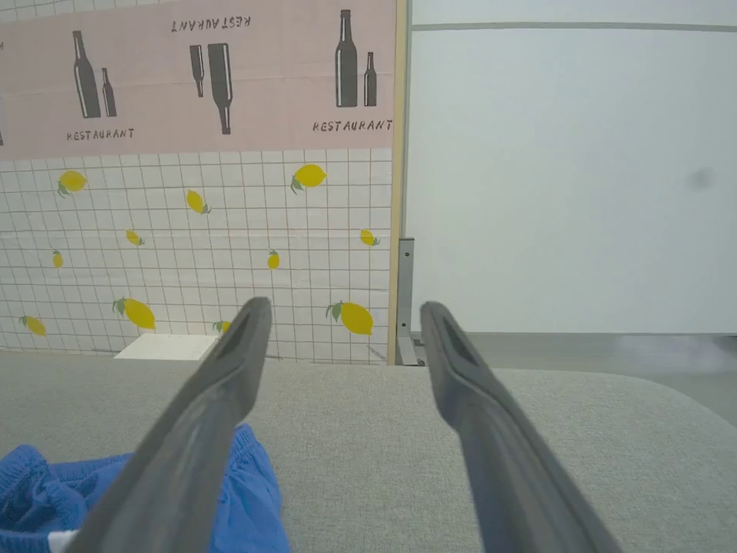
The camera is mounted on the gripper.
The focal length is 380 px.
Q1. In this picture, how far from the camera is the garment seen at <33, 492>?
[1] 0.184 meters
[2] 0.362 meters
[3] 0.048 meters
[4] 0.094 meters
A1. 1

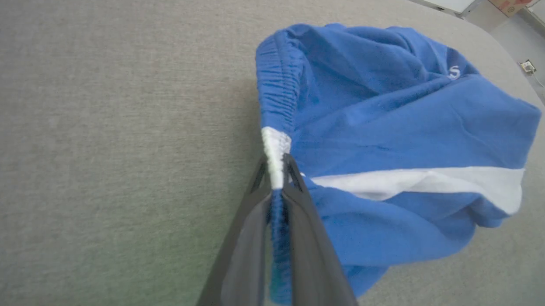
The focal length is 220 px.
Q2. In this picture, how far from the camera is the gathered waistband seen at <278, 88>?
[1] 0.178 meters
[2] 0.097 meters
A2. 2

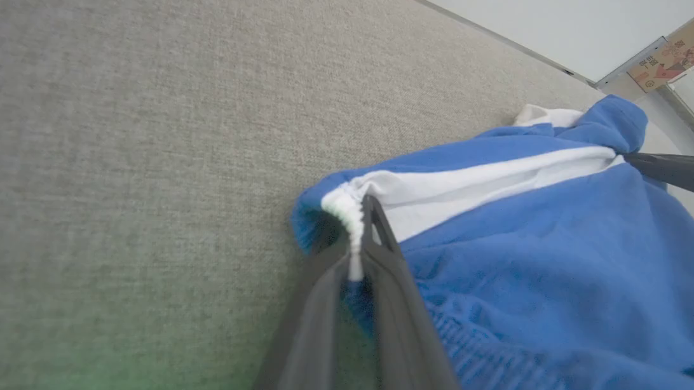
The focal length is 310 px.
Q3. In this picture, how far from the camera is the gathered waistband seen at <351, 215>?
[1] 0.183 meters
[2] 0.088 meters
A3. 2

